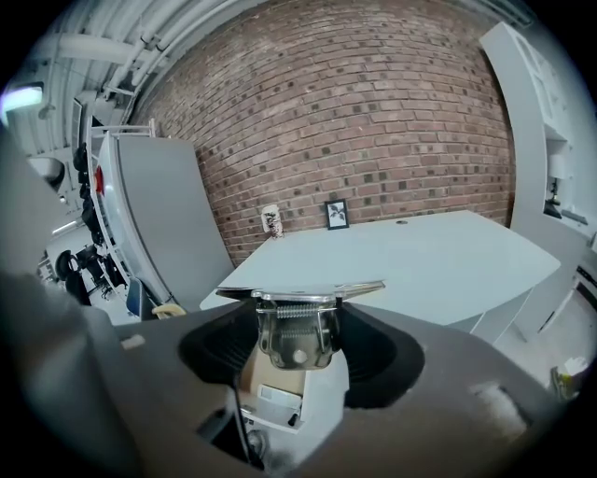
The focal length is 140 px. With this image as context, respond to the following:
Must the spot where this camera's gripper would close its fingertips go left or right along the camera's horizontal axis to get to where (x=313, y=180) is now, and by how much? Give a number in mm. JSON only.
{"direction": "right", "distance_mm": 89}

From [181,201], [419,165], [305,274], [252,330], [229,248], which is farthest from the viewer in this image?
[229,248]

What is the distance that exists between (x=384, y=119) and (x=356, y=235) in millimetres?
575

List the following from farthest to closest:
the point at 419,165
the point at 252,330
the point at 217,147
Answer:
the point at 217,147
the point at 419,165
the point at 252,330

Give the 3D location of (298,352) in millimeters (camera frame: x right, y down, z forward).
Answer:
(0, 76, 76)

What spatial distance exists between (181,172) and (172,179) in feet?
0.266

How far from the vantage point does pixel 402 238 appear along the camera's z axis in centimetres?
45.6

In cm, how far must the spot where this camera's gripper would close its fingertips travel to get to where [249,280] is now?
38.8

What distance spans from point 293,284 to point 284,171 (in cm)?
57.8

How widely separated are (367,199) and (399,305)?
55.7 centimetres

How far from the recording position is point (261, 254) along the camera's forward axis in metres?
0.626

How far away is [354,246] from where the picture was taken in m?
0.504

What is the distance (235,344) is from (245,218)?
2.922ft

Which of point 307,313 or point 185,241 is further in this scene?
point 185,241

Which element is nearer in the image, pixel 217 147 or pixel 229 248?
pixel 217 147

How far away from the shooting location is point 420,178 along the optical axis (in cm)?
54.5

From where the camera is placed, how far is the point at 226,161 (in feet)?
2.480

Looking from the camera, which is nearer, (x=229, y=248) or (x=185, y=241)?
(x=185, y=241)

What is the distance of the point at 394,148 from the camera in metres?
0.531

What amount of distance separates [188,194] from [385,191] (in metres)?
1.075

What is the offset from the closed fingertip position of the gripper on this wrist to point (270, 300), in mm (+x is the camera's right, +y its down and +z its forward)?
(-11, -9, -17)

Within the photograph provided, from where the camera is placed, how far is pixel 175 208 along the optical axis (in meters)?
0.607

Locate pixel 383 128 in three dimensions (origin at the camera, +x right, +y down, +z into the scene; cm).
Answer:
(40.3, -50.1, 50.5)

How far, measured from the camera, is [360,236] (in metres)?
0.561

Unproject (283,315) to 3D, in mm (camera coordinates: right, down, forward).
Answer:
(-9, 51, 83)

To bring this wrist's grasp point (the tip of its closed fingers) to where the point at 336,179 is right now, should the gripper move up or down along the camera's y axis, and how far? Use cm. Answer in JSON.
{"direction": "up", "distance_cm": 33.1}

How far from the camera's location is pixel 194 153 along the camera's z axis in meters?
0.707
